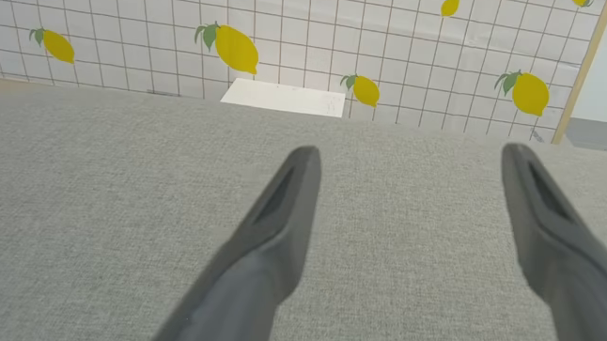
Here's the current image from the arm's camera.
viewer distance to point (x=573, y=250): 0.070 m
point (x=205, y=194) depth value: 0.303 m
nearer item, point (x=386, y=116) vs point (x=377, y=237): Point (x=377, y=237)
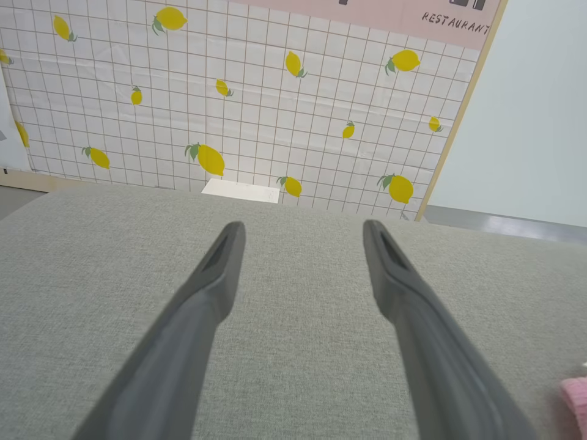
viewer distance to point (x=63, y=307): 0.223 m
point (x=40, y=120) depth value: 0.822 m
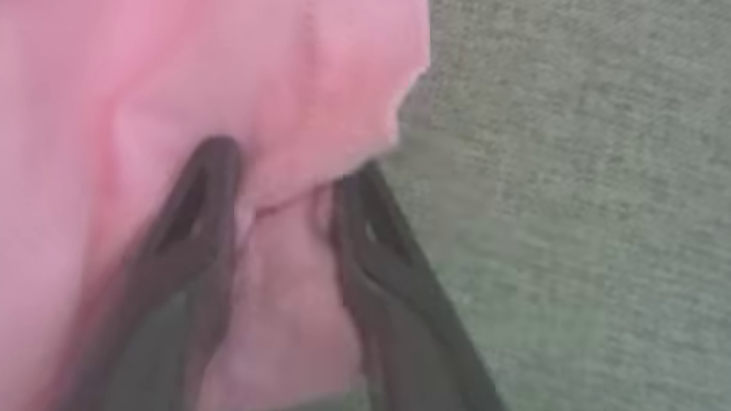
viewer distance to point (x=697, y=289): 0.106 m
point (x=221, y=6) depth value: 0.088 m
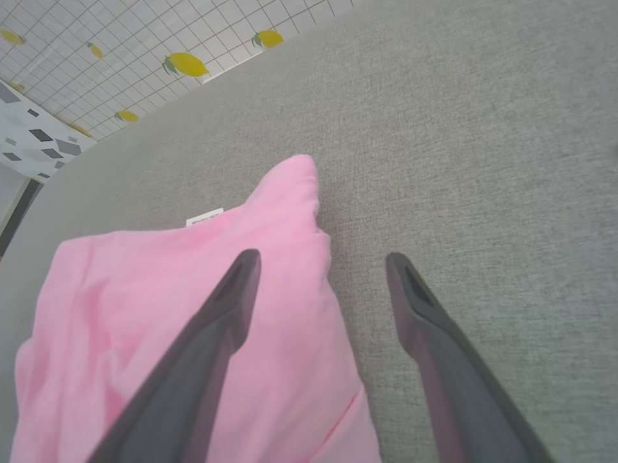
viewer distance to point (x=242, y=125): 0.278 m
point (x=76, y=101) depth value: 1.024 m
